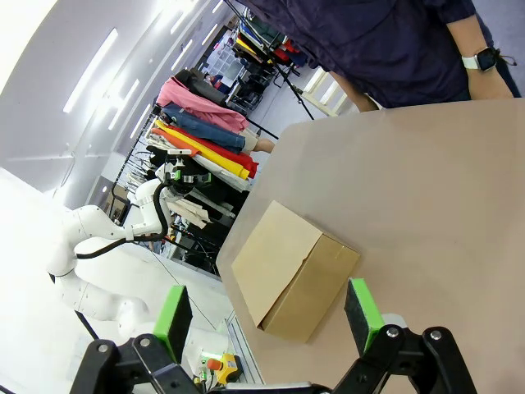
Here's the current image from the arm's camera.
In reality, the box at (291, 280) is 180 millimetres wide.
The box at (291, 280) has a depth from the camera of 433 millimetres.
